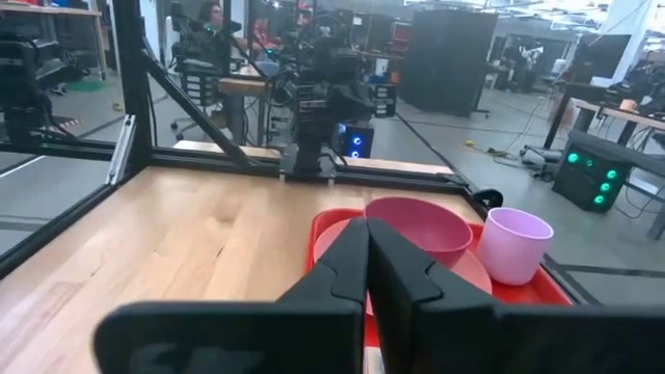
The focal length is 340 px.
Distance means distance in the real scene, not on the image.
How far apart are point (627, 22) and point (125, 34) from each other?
15.615 feet

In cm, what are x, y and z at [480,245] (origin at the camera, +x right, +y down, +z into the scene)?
(22.3, 9.1, 50.7)

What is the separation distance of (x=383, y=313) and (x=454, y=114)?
18.309ft

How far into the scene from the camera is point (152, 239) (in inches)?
19.37

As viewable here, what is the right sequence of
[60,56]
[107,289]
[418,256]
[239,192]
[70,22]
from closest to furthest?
[418,256], [107,289], [239,192], [60,56], [70,22]

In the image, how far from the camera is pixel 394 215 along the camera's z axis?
20.63 inches

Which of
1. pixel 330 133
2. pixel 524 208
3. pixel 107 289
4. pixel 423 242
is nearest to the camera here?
pixel 107 289

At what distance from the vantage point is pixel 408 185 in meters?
0.774

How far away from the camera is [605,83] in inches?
137.77

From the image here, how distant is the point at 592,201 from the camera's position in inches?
117.63

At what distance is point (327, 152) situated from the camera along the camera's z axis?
76.3cm

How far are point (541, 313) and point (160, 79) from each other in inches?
30.03

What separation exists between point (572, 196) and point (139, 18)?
12.136 feet

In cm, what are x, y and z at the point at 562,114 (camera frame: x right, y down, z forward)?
(270.7, -82.5, 393.4)

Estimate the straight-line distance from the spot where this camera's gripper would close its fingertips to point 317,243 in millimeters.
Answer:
396

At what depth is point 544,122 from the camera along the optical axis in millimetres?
4489

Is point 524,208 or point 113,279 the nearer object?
point 113,279

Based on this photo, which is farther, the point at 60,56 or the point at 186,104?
the point at 60,56

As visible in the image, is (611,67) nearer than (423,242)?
No

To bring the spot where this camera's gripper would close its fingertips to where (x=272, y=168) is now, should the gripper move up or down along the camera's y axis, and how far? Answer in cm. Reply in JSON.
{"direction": "up", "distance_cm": 5.4}

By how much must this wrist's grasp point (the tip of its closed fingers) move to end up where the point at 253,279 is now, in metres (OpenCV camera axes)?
(-0.114, 0.105, 0.331)

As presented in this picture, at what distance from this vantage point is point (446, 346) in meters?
0.048

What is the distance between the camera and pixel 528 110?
470.3cm

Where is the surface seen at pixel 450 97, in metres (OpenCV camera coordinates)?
(1.788, -1.332, 5.103)

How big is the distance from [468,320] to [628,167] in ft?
12.291

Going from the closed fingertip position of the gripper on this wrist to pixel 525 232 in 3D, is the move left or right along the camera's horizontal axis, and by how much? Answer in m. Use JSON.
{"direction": "right", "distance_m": 0.273}

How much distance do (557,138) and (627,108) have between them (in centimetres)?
110.2
